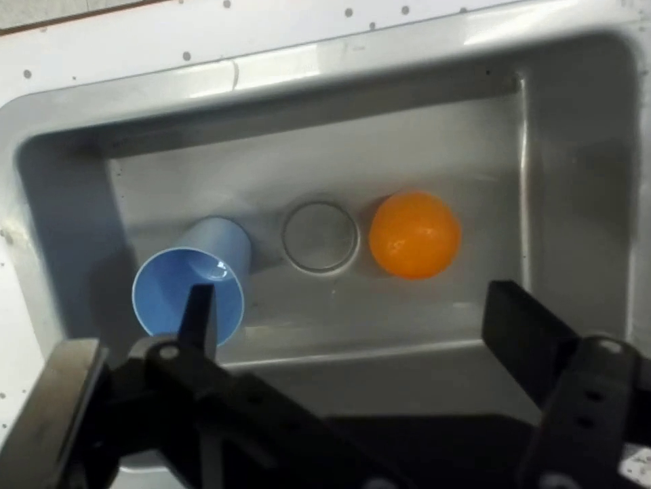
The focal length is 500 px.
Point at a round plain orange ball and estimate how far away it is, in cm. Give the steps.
Location: (414, 235)
Endpoints: (371, 223), (460, 248)
Span in pixels = sqrt((460 - 371)**2 + (248 - 223)**2) = 92 px
Actual span ~ 4.0 cm
Depth = focal length * actual span / span in pixels = 500 * 4.0 / 92 = 21.7 cm
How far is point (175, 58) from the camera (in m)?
0.175
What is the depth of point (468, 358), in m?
0.254
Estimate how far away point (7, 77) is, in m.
0.186
